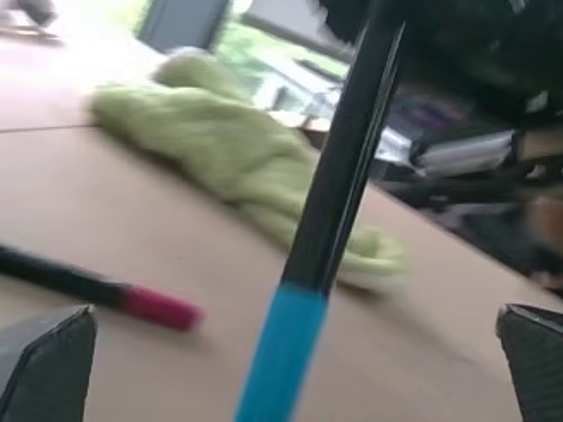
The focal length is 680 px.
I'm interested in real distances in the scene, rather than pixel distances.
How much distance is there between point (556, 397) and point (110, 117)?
0.379 meters

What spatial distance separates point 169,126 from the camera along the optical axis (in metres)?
0.413

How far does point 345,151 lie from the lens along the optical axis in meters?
0.123

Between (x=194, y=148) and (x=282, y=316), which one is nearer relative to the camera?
(x=282, y=316)

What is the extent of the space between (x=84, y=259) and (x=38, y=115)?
15.8 cm

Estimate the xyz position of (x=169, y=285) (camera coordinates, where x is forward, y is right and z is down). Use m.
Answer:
(0.292, -0.049, 0.033)

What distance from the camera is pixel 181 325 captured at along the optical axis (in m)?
0.267

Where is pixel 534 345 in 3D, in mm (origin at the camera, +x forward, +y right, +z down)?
(94, 35, 19)

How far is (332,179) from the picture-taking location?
0.398ft

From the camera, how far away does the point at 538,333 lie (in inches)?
3.66

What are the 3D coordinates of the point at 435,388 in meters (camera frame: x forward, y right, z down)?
(0.329, 0.076, 0.088)

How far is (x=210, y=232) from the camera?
371 mm

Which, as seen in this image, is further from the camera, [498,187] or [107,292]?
[107,292]

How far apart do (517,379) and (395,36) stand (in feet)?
0.217

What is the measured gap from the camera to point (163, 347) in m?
0.251

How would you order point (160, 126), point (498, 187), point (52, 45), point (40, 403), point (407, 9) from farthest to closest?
point (52, 45), point (160, 126), point (498, 187), point (407, 9), point (40, 403)

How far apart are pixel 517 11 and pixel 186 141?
0.974ft

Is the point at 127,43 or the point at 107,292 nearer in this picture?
the point at 107,292

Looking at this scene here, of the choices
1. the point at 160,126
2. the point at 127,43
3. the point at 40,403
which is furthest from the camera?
the point at 127,43

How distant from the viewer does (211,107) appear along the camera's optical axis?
42.5cm

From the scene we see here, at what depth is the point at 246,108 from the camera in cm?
43.9

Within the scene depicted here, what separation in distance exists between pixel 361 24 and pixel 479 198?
0.249 ft
